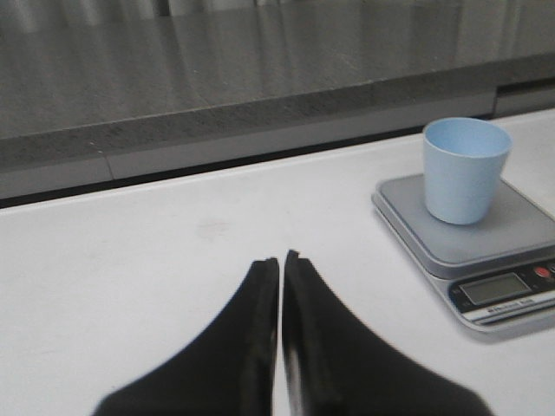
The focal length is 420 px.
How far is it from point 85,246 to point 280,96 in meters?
0.303

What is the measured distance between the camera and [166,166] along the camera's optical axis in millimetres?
596

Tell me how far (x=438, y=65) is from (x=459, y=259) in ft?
1.155

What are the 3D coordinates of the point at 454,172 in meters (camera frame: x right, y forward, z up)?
(0.156, 0.377, 0.014)

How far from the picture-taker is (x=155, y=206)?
54.3 cm

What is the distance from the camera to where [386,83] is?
1.954 feet

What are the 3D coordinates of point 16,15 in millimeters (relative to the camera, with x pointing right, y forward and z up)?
(-624, 1021, 415)

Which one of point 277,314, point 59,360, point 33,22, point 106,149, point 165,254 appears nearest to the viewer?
point 277,314

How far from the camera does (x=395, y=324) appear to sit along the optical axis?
368 mm

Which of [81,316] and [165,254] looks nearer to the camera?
[81,316]

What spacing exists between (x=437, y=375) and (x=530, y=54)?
0.708 metres

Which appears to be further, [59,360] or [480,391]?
[59,360]

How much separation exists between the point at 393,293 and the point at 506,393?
11.6 cm

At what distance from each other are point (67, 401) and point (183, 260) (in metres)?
0.165

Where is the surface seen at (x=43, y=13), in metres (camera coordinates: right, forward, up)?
(-0.562, 1.027, 0.420)

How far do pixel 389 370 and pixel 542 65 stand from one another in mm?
725

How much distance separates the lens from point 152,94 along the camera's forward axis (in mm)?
609

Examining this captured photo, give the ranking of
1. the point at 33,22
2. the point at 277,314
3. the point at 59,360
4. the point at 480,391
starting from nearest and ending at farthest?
the point at 277,314 → the point at 480,391 → the point at 59,360 → the point at 33,22

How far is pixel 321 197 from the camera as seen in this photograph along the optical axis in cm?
53.6

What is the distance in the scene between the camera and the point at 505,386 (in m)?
0.316

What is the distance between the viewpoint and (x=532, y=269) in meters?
0.384

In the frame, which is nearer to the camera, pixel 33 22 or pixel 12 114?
pixel 12 114

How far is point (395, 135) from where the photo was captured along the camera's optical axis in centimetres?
66.5
